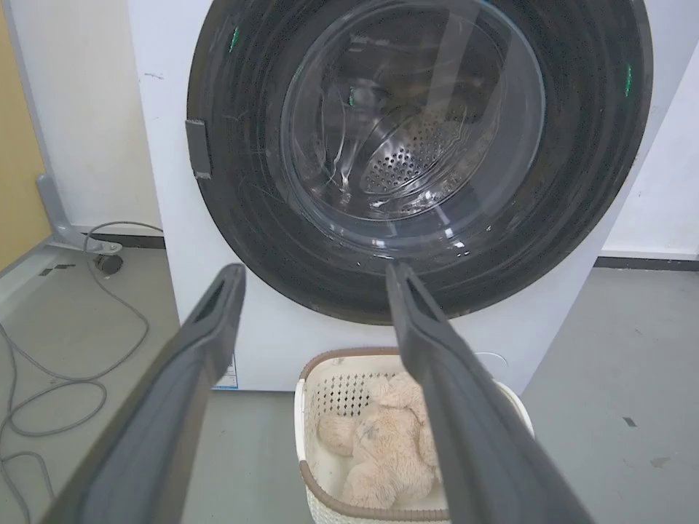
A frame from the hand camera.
Is the surface at (317, 348) less than 0.3 metres away from where the picture was taken? No.
The surface at (568, 260) is less than 0.2 metres from camera, true? No.
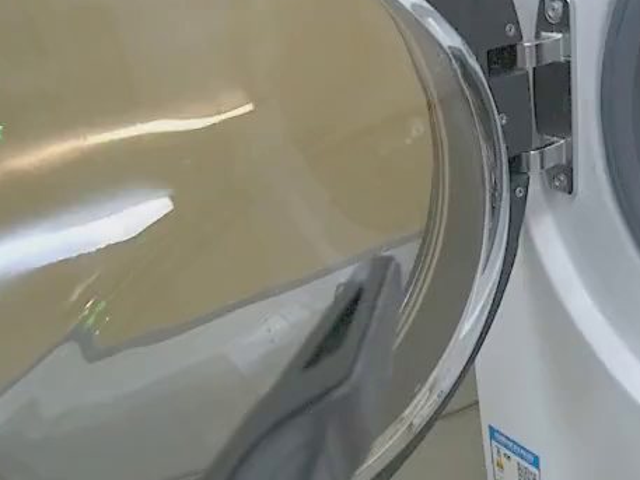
Is the surface at (147, 88) less than 0.2 metres away from where the picture was taken? No.
The surface at (623, 452) is less than 0.4 metres from camera, true? No.
